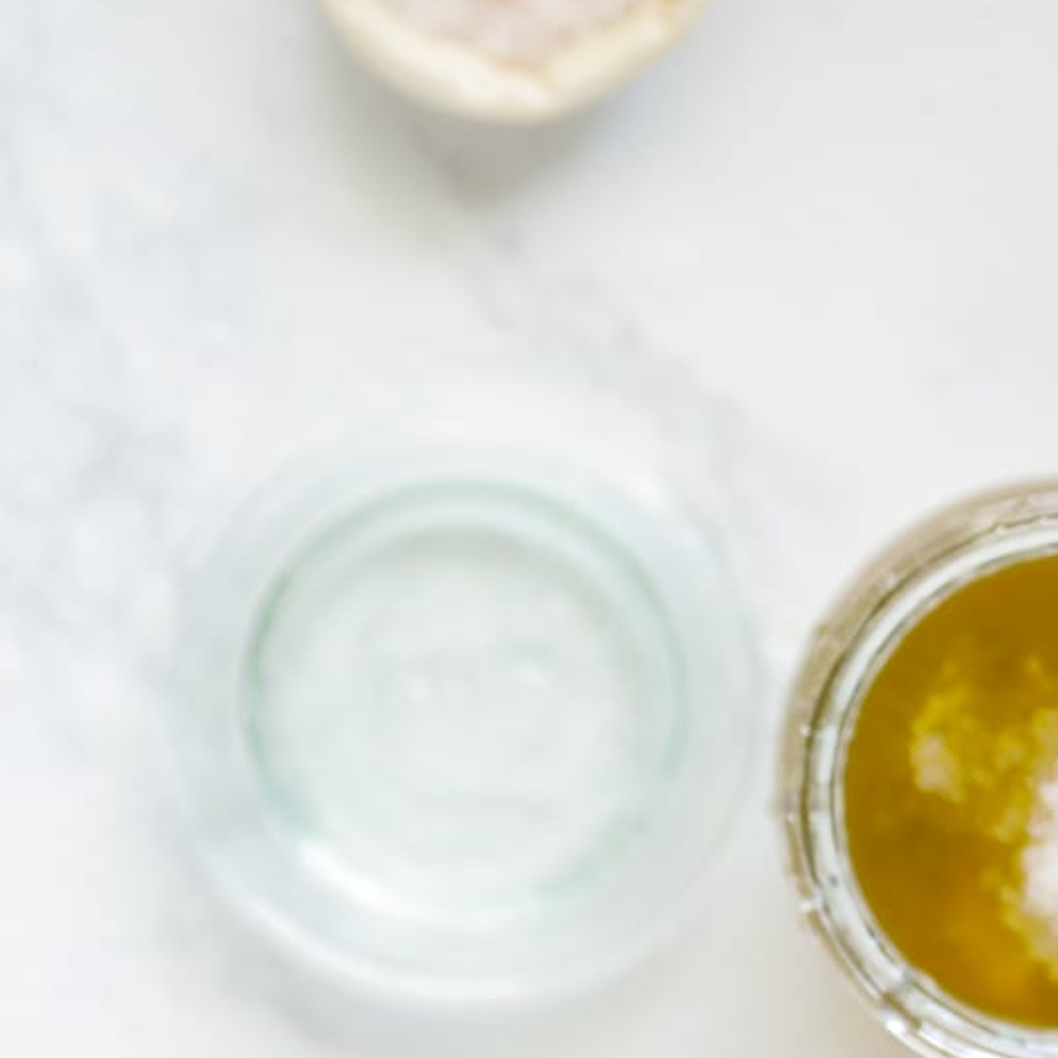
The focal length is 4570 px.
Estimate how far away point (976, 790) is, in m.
0.548
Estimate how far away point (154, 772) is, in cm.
57.5
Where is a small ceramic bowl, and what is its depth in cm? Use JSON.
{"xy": [437, 42], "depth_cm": 56.0}
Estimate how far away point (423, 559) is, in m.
0.584
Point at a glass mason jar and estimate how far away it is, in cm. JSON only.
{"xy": [830, 751], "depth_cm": 54.5}
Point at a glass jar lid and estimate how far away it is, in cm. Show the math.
Location: (464, 717)
Edges: (180, 717), (749, 717)
Size in pixels = 749 - 180 = 569 px
Real size ≈ 7.2 cm
Distance = focal length × real size / size in pixels = 4570 × 7.2 / 569 = 57.8 cm
